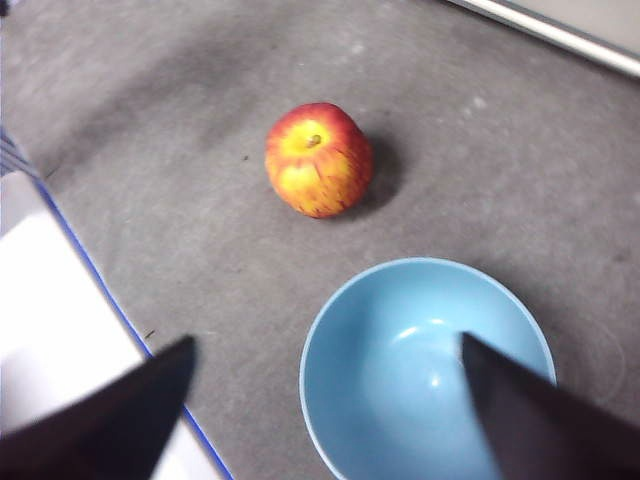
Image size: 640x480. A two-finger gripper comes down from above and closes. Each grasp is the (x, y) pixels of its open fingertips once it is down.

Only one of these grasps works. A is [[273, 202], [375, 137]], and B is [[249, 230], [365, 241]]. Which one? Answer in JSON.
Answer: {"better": "A", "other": "misses"}

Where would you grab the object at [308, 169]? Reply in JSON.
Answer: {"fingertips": [[266, 199], [380, 134]]}

